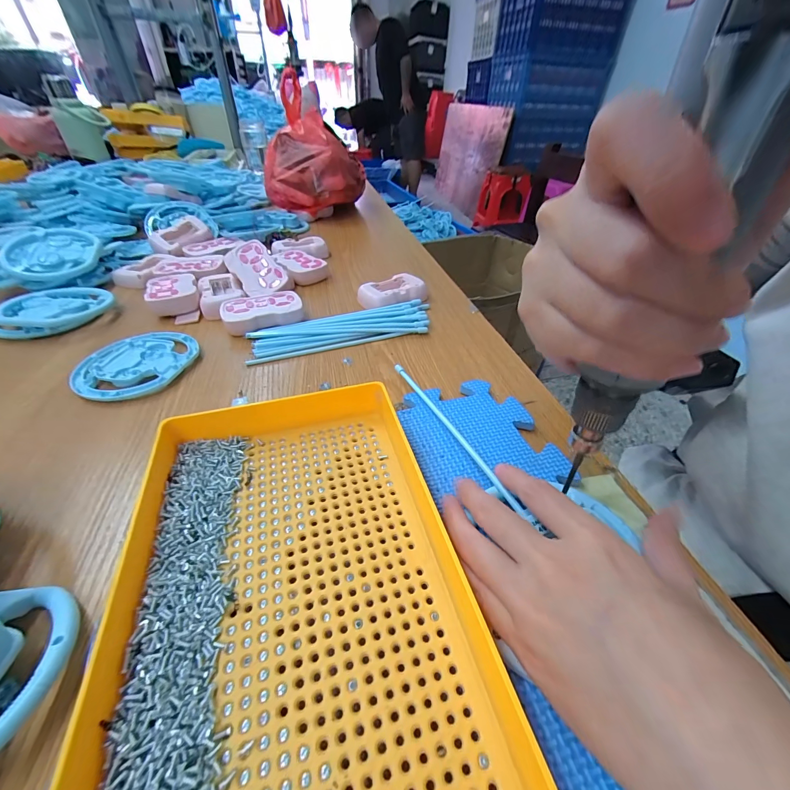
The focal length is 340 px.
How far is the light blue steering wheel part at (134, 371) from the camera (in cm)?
33.1
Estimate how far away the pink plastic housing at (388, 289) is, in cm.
44.7
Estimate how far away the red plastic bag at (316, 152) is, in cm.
71.2
